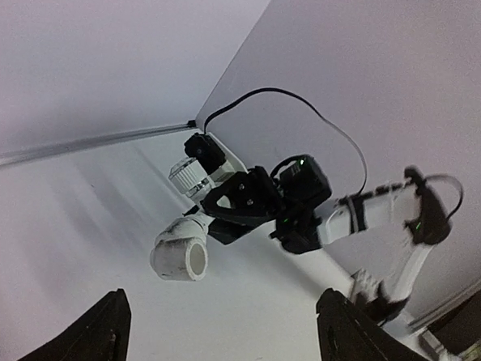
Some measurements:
**Question:** Can you tell how far the white fitting at (179,256) is from the camera (meters)? Answer in JSON.
**Answer:** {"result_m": 0.191}

**Question:** How far left or right should I steer the arm to line up with the white fitting at (179,256) (meters)? Answer in JSON. Count right as positive.
**Answer:** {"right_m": -0.035}

